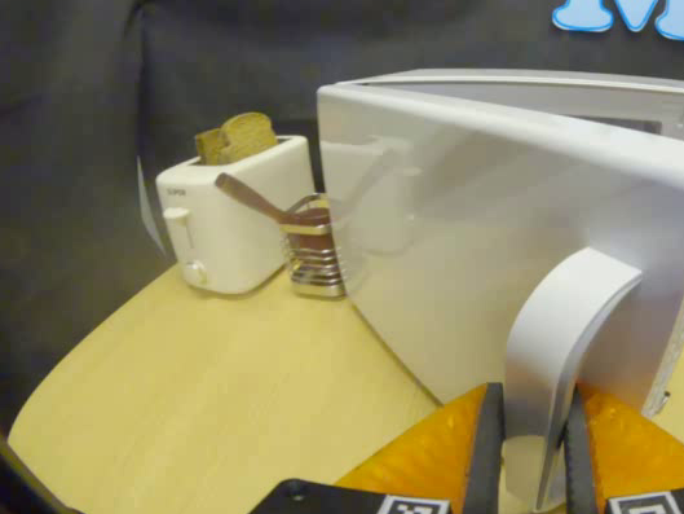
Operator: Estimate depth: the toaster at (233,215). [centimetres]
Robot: It's about 52.0 cm away.
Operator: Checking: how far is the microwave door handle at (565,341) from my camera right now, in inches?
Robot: 3.8 in.
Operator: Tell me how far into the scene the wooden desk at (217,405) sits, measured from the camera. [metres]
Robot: Around 0.387 m.
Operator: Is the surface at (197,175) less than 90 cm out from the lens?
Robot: yes
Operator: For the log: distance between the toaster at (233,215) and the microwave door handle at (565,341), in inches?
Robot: I'd say 18.7 in.
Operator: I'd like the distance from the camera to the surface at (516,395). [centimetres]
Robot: Looks like 11.8 cm.
